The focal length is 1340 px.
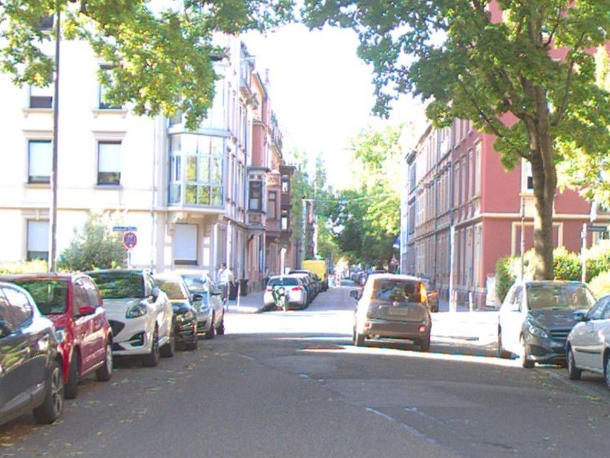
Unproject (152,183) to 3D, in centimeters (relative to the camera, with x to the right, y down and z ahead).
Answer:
(-677, -191, 6080)

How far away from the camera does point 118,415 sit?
1469 centimetres

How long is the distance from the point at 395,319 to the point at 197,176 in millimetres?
33158

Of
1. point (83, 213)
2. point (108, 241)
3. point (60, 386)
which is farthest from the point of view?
point (83, 213)

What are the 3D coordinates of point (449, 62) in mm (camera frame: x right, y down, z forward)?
(3468, -3804, 32053)

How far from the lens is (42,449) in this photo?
1198 centimetres

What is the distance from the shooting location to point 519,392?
704 inches

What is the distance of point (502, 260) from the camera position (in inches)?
2208

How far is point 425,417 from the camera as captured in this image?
45.9 ft

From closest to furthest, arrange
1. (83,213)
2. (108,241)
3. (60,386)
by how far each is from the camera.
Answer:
1. (60,386)
2. (108,241)
3. (83,213)

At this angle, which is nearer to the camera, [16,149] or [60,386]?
[60,386]

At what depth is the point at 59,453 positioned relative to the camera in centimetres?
1175

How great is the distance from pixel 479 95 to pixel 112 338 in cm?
1697

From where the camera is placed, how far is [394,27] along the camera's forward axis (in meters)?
33.4

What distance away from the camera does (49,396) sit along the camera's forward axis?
45.5ft

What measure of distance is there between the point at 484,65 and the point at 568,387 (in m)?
12.2

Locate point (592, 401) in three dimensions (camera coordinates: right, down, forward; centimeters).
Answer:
(381, 217, 1744)

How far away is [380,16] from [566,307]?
26.1 feet

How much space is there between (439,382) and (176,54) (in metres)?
21.9

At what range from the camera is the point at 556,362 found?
25.4 meters

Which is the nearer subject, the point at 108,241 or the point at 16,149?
the point at 108,241

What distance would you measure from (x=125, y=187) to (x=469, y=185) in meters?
16.7
